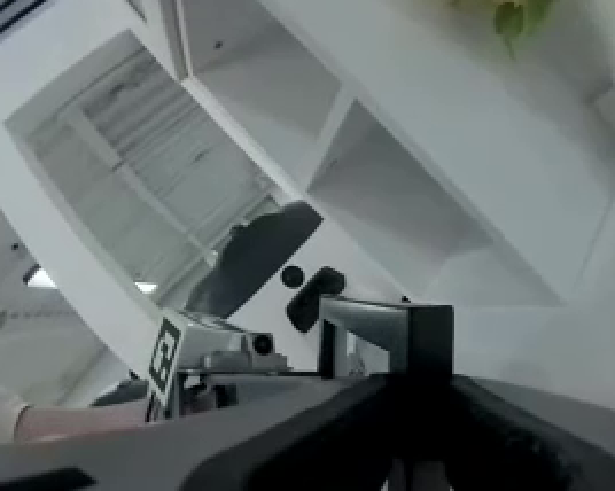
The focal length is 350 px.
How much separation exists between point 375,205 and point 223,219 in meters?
4.336

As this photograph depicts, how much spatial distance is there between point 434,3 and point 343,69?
0.126 metres

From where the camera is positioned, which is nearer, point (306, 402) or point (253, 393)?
point (306, 402)

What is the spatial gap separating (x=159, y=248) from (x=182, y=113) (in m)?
1.758

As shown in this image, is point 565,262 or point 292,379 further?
point 565,262

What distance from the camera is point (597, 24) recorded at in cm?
16.3

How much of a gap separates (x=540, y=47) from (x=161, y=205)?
3.878m

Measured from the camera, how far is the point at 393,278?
49.9 cm

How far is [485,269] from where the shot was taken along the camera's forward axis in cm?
39.3

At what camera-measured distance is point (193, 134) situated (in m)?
3.249

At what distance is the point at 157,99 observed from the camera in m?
2.603

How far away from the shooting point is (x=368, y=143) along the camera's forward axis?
0.506 metres

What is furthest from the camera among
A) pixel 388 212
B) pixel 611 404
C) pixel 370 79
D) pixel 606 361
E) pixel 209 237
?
pixel 209 237

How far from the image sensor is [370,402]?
102 mm

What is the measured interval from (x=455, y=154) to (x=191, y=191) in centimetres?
405.8

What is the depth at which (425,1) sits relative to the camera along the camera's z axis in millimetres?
254

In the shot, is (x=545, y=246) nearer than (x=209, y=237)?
Yes

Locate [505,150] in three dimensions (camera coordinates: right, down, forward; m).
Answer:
(0.160, -0.079, 0.246)

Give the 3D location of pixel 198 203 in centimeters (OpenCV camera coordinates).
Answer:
(-130.6, -48.5, 427.4)

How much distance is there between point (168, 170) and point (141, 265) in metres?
1.174

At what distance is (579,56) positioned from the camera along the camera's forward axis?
254 mm

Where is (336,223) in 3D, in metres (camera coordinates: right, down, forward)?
(0.039, -0.030, 0.495)

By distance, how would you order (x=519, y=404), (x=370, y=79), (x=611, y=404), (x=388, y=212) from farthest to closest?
(x=388, y=212) > (x=370, y=79) > (x=611, y=404) > (x=519, y=404)
